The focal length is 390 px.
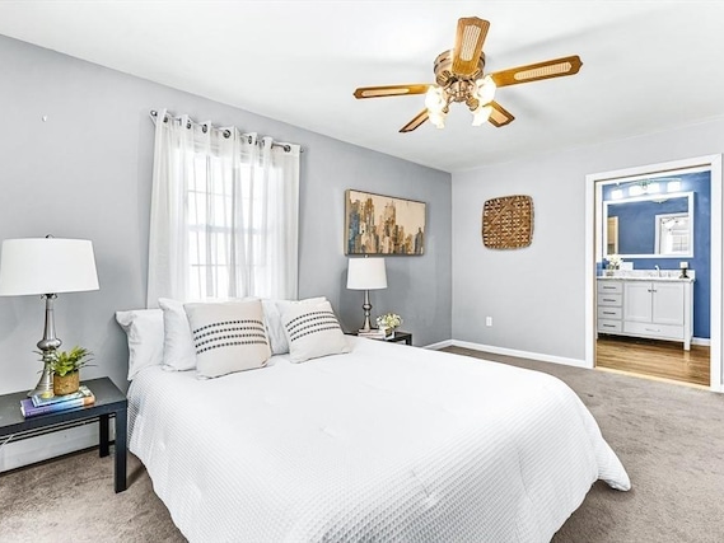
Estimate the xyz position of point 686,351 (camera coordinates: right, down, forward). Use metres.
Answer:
(4.21, 1.04, 5.01)

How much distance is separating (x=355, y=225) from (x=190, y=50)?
6.97 ft

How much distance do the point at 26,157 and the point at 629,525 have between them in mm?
3586

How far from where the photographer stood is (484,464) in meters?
1.33

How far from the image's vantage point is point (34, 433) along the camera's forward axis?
2293mm

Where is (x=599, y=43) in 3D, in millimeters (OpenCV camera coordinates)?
(1350, -1291, 2205)

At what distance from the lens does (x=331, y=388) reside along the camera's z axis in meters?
1.93

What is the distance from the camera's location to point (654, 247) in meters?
5.78

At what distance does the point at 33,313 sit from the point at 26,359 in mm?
260

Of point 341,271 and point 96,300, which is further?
point 341,271

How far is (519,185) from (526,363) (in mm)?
2089

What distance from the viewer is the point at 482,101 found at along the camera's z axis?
2133 mm

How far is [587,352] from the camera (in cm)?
420

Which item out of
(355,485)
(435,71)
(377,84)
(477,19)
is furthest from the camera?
(377,84)

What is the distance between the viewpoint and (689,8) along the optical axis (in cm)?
189

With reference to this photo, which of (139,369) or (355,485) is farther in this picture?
(139,369)

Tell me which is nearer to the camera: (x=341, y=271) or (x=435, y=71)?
(x=435, y=71)

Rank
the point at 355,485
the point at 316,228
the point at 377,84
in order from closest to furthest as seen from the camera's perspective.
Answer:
the point at 355,485 < the point at 377,84 < the point at 316,228

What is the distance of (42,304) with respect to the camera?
2.33 metres

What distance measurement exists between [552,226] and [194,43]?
12.8ft

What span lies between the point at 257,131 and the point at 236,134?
0.27 metres

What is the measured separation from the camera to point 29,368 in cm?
230

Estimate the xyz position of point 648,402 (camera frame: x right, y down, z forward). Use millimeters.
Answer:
(2355, 1077, 3188)
